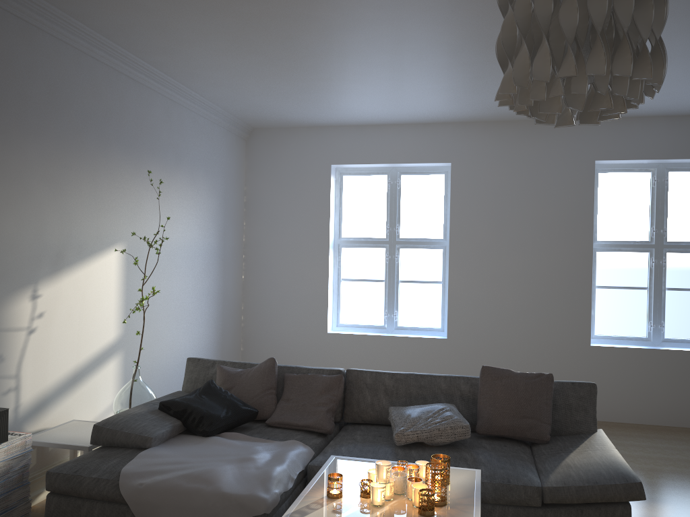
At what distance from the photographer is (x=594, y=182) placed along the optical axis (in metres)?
5.51

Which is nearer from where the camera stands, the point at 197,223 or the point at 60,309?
the point at 60,309

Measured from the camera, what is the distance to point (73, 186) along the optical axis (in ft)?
12.0

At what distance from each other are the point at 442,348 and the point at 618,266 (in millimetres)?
1843

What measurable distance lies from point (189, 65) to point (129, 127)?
615 millimetres

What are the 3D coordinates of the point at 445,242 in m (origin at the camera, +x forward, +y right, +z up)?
(6.01, 1.01, 0.25)

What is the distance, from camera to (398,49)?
386 cm

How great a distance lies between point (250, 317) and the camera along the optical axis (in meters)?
6.27

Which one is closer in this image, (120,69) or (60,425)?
(60,425)

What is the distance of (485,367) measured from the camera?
345 centimetres

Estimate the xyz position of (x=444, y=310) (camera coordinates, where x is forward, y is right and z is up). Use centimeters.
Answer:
(604, 101, -43)

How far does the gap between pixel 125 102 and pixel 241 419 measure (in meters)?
2.36

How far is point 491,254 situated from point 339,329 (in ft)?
5.70

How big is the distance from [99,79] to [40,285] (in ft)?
4.63

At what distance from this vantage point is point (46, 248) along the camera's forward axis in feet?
11.3

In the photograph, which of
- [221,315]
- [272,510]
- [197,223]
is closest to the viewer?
[272,510]

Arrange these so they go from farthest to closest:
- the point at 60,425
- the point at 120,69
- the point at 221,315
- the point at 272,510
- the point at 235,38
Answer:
the point at 221,315 → the point at 120,69 → the point at 235,38 → the point at 60,425 → the point at 272,510

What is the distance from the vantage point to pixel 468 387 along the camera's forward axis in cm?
353

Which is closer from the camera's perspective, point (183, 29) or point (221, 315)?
point (183, 29)

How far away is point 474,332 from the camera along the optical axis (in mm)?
5755

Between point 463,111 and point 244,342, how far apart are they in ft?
10.4

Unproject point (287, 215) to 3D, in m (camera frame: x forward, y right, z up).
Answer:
(6.17, -0.60, 0.54)

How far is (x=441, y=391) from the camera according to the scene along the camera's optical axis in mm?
3556
